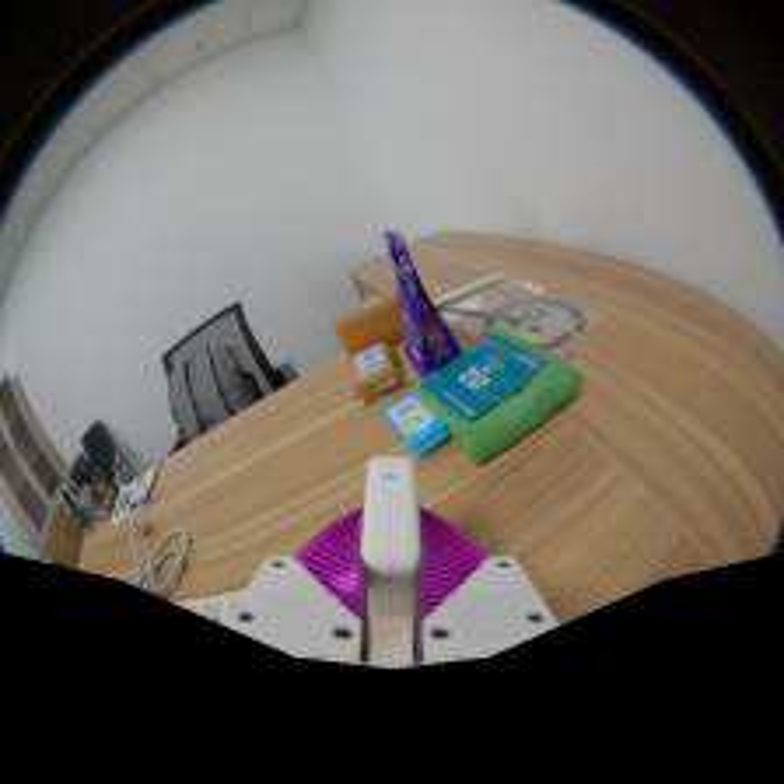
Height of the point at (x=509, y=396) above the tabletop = 2.6 centimetres
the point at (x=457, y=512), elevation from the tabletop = 0.0 centimetres
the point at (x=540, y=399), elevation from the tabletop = 2.1 centimetres
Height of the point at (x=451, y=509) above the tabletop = 0.0 centimetres
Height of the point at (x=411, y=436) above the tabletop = 2.1 centimetres
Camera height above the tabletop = 23.3 centimetres
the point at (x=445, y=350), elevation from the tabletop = 3.7 centimetres
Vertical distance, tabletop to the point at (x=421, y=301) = 11.0 centimetres
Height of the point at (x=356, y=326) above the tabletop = 6.5 centimetres
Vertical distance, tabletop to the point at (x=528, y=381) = 2.8 centimetres
